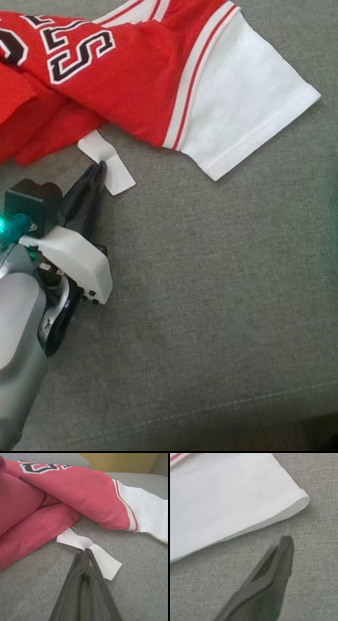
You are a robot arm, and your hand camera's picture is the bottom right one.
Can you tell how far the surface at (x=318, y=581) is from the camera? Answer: 0.130 m or so.
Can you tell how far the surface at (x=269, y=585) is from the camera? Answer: 0.086 m or so.
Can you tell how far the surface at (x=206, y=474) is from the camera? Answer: 0.216 m or so.
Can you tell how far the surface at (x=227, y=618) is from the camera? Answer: 0.077 m or so.
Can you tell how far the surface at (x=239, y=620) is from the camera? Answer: 0.076 m or so.
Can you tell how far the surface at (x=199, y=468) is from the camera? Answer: 0.223 m or so.
